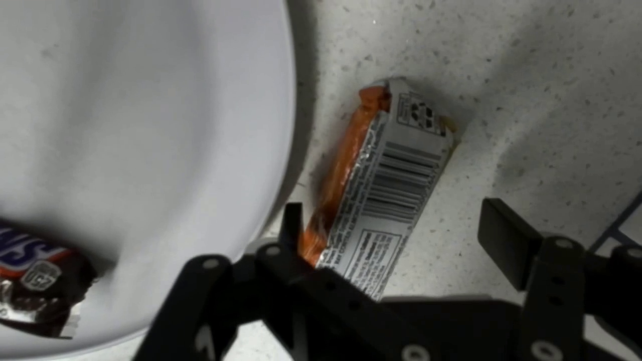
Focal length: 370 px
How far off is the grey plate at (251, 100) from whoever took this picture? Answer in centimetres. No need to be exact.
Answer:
14
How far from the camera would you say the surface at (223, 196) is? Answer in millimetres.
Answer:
163
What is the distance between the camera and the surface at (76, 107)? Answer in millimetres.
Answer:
143
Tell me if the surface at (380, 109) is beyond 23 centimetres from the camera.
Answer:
No.
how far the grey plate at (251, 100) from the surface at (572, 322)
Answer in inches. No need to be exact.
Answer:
5
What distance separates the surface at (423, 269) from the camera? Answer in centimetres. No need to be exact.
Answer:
20
